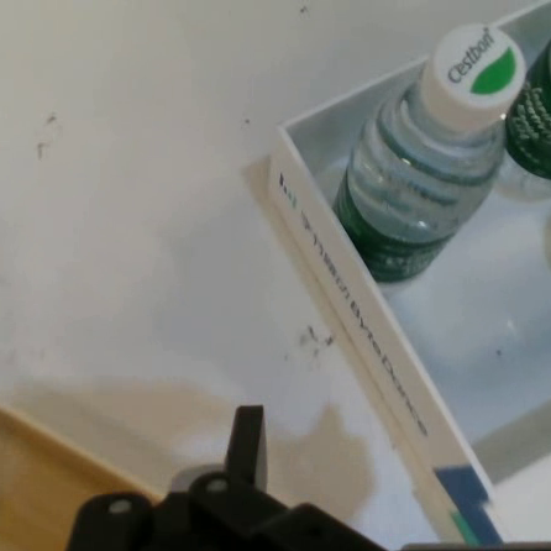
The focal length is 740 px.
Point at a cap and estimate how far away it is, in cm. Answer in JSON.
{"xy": [476, 71], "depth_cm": 25.0}
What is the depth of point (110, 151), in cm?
44.0
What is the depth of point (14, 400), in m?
0.401
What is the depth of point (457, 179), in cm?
29.2
